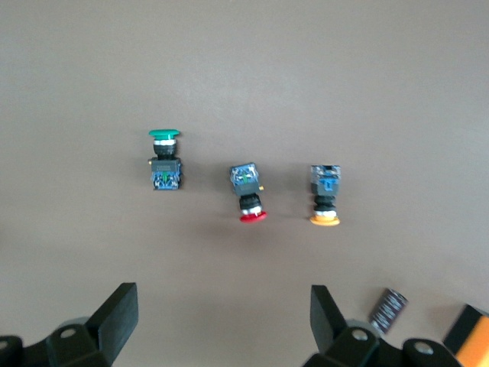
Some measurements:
Horizontally, the green button @ [164, 161] is offset from the gripper to the left.
The along-axis distance from the fingertips to the green button @ [164, 161] works out to 9.1 inches.
For the fingers to point right at the green button @ [164, 161], the wrist-cam view says move up.
